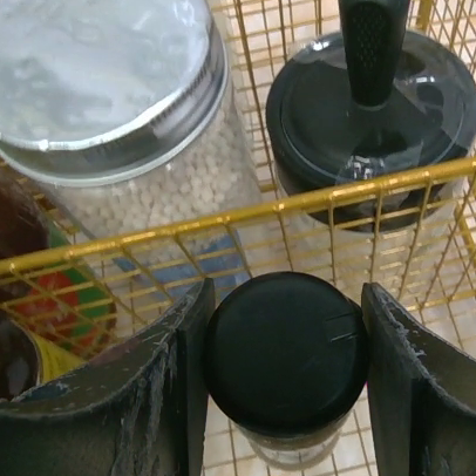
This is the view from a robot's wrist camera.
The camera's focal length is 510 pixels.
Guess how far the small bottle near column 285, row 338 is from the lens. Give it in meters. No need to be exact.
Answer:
About 0.12 m.
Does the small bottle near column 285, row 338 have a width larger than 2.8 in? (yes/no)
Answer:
No
